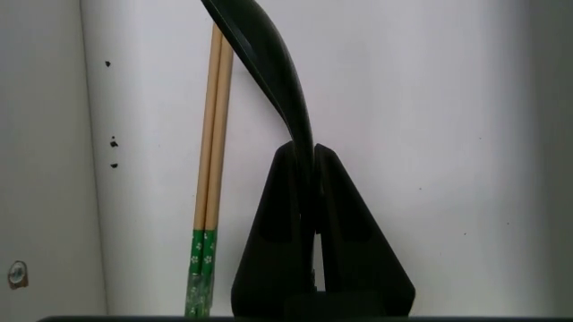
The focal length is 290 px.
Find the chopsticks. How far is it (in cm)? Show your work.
Position in the image: (213, 134)
Edge pixels: (199, 170), (221, 172)
Apparent size = sqrt((221 - 199)^2 + (172 - 170)^2) = 22 px
Actual size: about 1.4 cm
Depth = focal length * actual size / apparent size = 290 * 1.4 / 22 = 18.5 cm
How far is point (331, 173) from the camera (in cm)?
10.6
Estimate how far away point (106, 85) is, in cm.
17.9
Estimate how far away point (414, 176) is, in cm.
18.9
